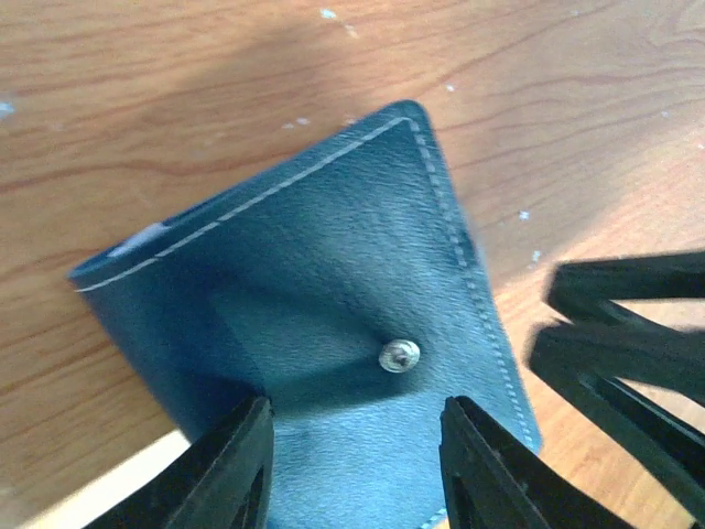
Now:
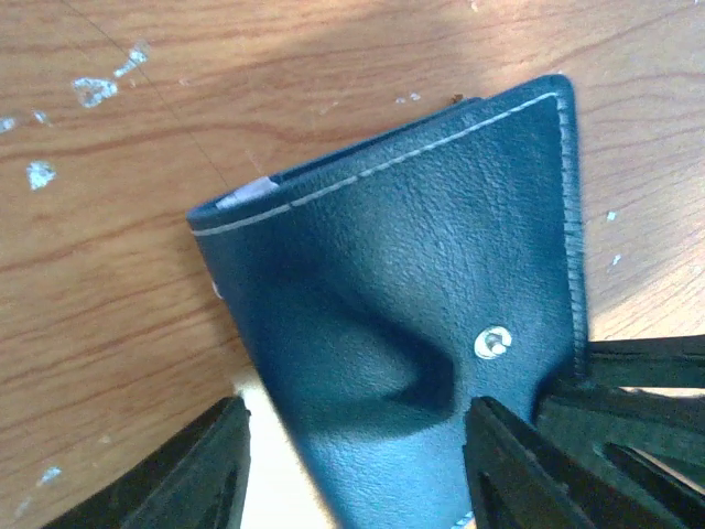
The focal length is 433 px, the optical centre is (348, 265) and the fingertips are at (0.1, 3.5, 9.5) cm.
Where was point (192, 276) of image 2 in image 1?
[84, 315]
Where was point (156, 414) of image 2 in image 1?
[62, 459]
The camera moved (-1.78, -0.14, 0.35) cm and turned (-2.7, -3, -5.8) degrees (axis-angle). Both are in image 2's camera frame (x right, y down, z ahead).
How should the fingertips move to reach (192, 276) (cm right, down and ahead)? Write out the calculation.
Match in image 1: (84, 315)
Lens distortion: small
Corrected for the turn = (84, 315) rotated by (2.7, 3, 5.8) degrees = (112, 268)
Disparity in x = 112 - 192 = -80 px
Pixels from centre = 112 - 348 = -236 px
Depth = (focal length * move right - pixels from centre * move ahead) / disparity = (433 * (-1.78) - (-236) * 0.35) / (-80) = (-770.74 - (-82.6)) / (-80) = -688.14 / (-80) = 8.6 cm
Right of the camera = (x - centre x) * depth / focal length = (192 - 348) * 8.6 / 433 = -3.1 cm
Down from the camera = (y - centre y) * depth / focal length = (276 - 265) * 8.6 / 433 = 0.2 cm
From the fingertips = (right, down, depth) - fingertips = (-3.1, 0.2, 8.6) - (0.1, 3.5, 9.5) = (-3.2, -3.3, -0.9) cm
Would the fingertips close on that exact spot? no
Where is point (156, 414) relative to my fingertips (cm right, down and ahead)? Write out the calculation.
Match in image 1: (62, 459)
Lens distortion: small
Corrected for the turn = (62, 459) rotated by (2.7, 3, 5.8) degrees = (82, 402)
Disparity in x = 82 - 156 = -74 px
Pixels from centre = 82 - 348 = -266 px
Depth = (focal length * move right - pixels from centre * move ahead) / disparity = (433 * (-1.78) - (-266) * 0.35) / (-74) = (-770.74 - (-93.1)) / (-74) = -677.64 / (-74) = 9.2 cm
Right of the camera = (x - centre x) * depth / focal length = (156 - 348) * 9.2 / 433 = -4.1 cm
Down from the camera = (y - centre y) * depth / focal length = (414 - 265) * 9.2 / 433 = 3.2 cm
From the fingertips = (right, down, depth) - fingertips = (-4.1, 3.2, 9.2) - (0.1, 3.5, 9.5) = (-4.2, -0.3, -0.3) cm
Would the fingertips close on that exact spot? maybe
